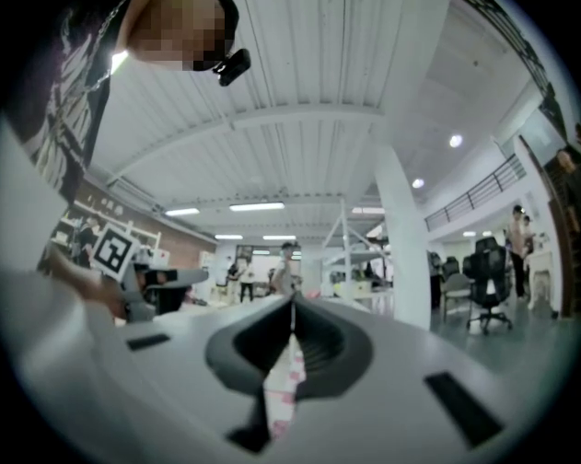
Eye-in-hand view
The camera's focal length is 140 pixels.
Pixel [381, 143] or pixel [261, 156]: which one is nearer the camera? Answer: pixel [381, 143]
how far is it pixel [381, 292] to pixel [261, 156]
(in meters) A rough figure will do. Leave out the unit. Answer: 2.4
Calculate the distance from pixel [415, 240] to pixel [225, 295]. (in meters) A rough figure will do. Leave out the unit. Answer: 4.0
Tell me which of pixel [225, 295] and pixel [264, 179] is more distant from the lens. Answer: pixel [225, 295]
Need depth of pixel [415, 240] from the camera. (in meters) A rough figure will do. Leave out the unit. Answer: 1.0
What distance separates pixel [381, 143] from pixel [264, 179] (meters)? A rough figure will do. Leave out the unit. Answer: 2.0
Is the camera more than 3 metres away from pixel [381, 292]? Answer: No.
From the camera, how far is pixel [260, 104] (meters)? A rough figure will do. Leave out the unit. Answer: 1.2
